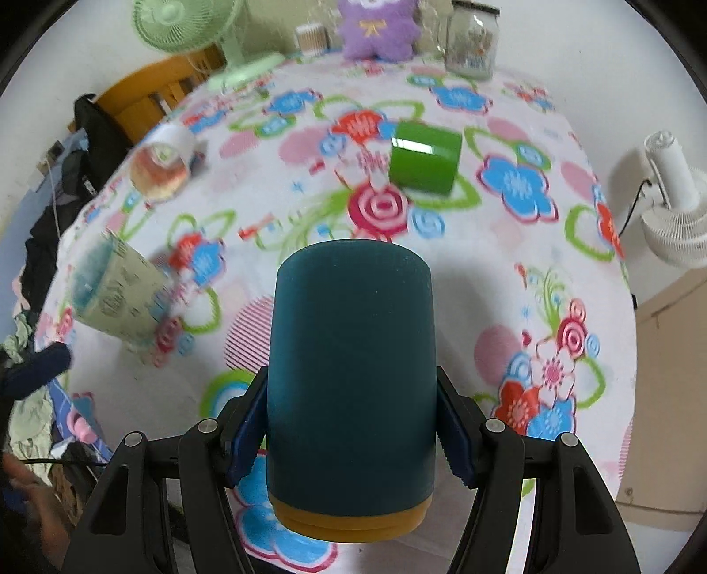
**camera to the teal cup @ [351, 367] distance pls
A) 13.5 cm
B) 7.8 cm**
B) 7.8 cm

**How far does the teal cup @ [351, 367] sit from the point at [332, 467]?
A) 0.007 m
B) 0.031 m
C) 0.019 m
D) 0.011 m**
B) 0.031 m

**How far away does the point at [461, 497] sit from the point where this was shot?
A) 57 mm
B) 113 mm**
B) 113 mm

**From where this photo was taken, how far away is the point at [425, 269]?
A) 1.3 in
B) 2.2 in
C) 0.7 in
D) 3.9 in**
D) 3.9 in

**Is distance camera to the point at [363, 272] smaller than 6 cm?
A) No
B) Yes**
A) No

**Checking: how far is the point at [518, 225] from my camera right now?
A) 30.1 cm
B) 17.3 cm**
B) 17.3 cm

